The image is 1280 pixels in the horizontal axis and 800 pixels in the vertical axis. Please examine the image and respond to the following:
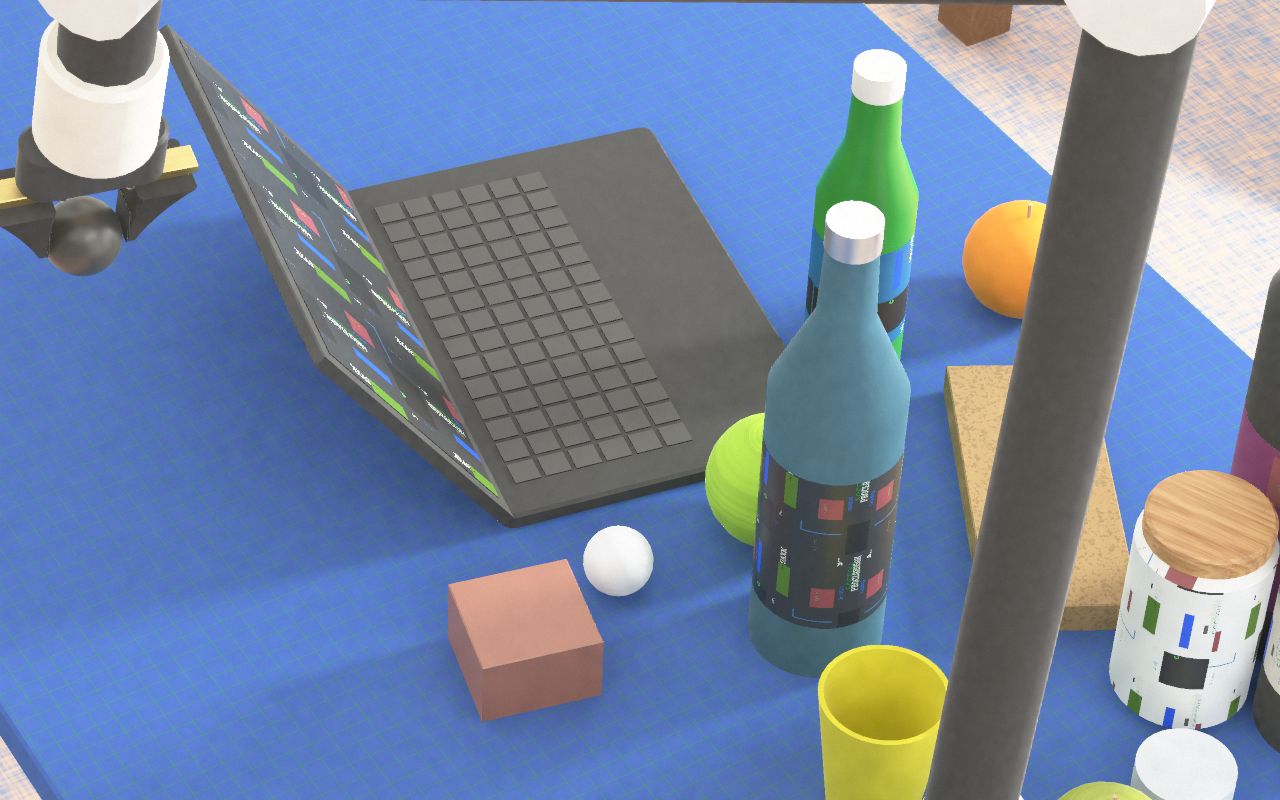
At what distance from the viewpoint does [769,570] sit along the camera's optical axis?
6.267ft

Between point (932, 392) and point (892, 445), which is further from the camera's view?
point (932, 392)

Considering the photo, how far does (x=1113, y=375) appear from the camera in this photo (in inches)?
58.51

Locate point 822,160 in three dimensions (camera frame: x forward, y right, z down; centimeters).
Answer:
(228.1, 11.9, -15.6)

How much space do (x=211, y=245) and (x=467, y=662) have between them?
0.41m

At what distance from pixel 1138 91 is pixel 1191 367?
2.616ft

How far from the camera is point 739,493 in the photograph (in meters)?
1.98

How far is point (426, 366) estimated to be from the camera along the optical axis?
207.8 cm

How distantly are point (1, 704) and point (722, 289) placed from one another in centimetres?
52.8

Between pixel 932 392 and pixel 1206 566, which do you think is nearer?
pixel 1206 566

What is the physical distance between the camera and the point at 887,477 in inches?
73.11

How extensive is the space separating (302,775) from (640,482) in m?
0.28

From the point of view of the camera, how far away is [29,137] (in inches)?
65.03

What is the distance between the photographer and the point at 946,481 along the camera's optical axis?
206.5 cm

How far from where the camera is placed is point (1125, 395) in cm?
212.5

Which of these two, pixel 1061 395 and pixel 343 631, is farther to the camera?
pixel 343 631

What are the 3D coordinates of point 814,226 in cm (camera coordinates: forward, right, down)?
(205.3, 10.2, -10.2)
